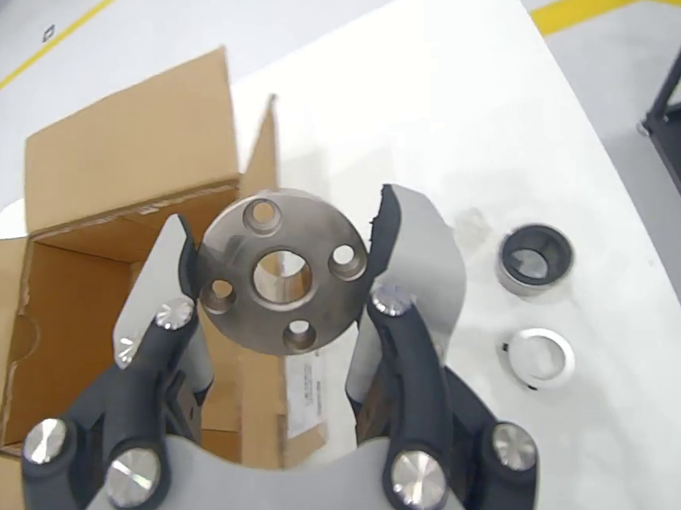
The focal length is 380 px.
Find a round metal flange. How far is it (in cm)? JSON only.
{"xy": [253, 279], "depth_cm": 12.0}
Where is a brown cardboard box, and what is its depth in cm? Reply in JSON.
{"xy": [29, 312], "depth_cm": 42.0}
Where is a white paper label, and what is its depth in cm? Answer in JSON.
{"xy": [306, 369], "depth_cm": 35.1}
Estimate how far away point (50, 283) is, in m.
0.448
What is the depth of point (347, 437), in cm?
37.0
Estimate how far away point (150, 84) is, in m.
0.352
